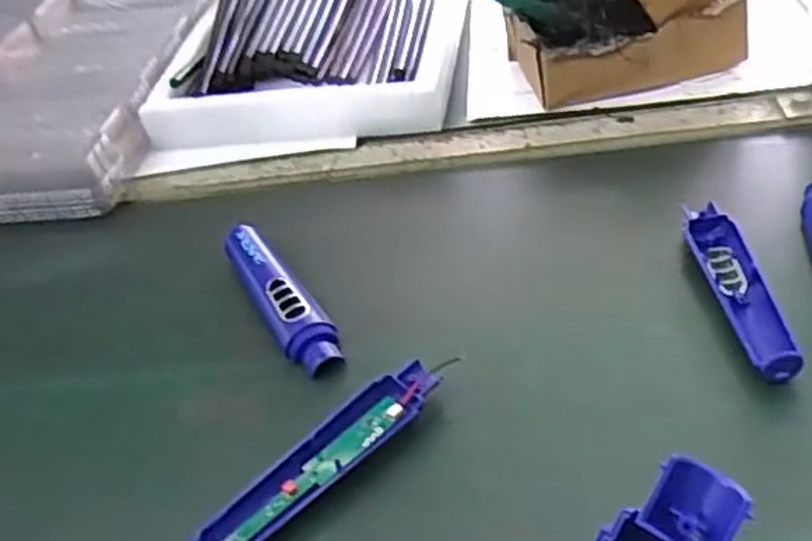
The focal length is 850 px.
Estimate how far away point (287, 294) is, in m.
0.618
